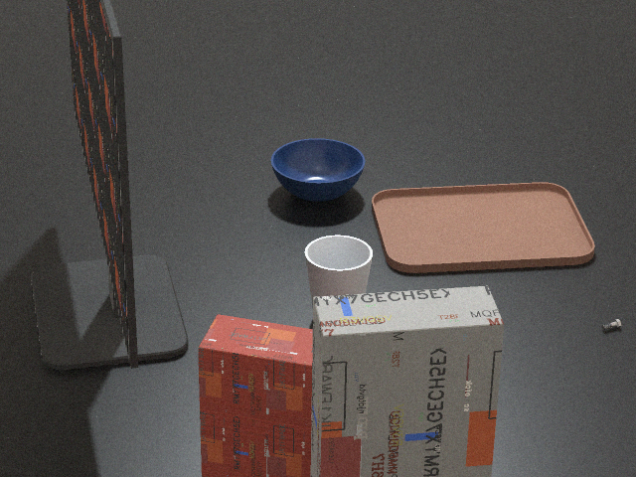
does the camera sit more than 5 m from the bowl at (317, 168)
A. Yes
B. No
B. No
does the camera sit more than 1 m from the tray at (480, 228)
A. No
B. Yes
B. Yes
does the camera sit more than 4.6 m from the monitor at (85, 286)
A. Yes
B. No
B. No
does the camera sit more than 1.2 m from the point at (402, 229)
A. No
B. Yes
B. Yes
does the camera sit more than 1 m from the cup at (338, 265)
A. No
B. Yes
B. Yes
